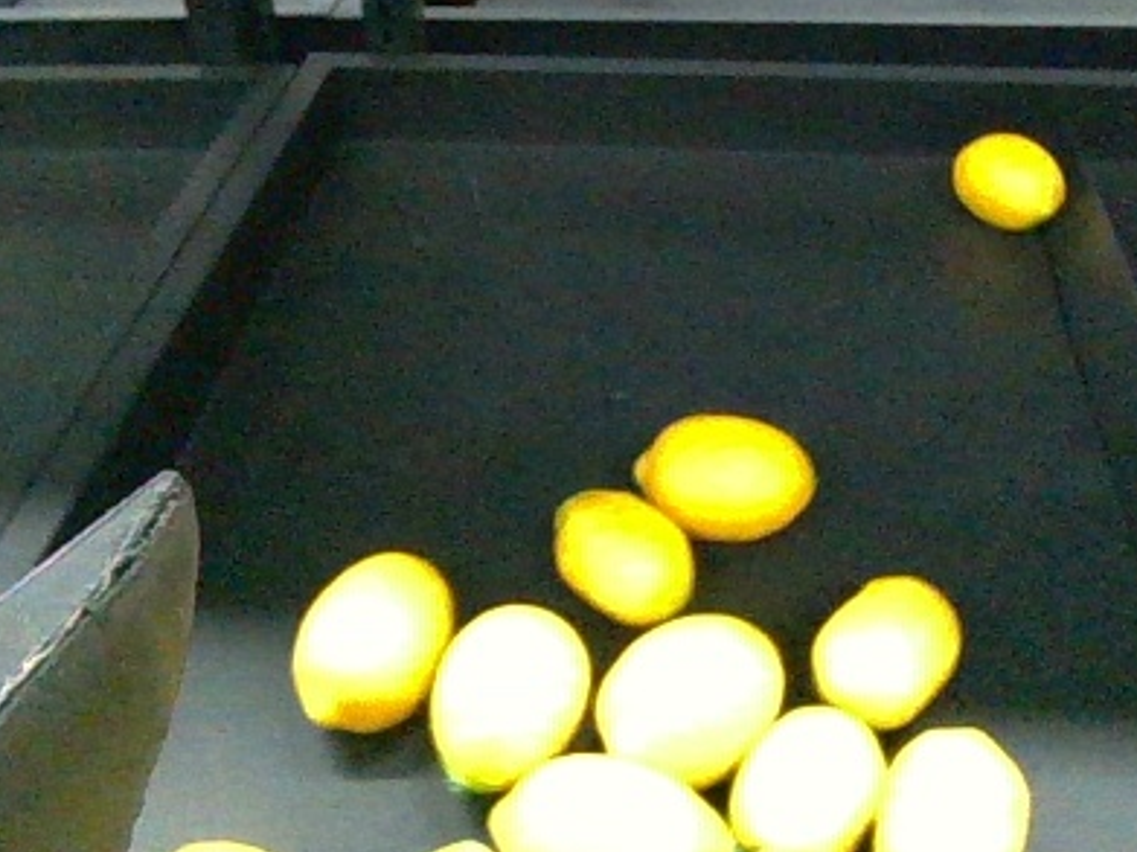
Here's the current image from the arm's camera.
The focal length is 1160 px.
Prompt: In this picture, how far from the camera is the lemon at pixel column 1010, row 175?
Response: 83.5 cm

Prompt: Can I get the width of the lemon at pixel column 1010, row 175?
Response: 8.4 cm

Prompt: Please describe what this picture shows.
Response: Several bright yellow lemons lie on a dark surface with raised edges, and part of a grey gripper is visible at the left.

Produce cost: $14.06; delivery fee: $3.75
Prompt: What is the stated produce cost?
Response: $14.06

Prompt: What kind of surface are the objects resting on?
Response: A dark, tray-like surface

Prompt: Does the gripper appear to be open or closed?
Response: This cannot be determined with certainty, as only one finger of the gripper is visible.

